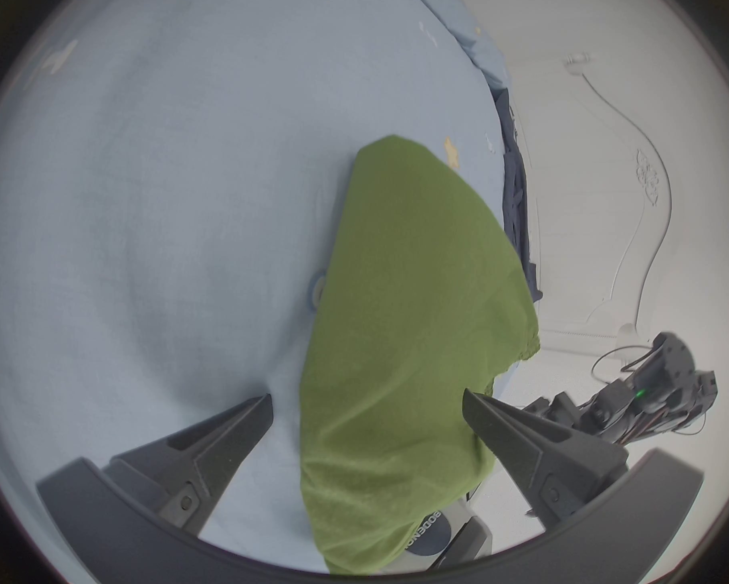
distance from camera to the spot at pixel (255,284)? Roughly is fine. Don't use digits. seventy-seven millimetres
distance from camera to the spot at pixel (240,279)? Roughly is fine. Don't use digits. seventy-three millimetres
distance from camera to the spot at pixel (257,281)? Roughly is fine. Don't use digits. seventy-eight millimetres
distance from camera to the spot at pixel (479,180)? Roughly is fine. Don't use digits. two hundred fifty-three millimetres
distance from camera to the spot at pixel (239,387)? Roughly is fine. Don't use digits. seventy-three millimetres
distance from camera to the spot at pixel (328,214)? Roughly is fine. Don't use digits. ninety-eight millimetres
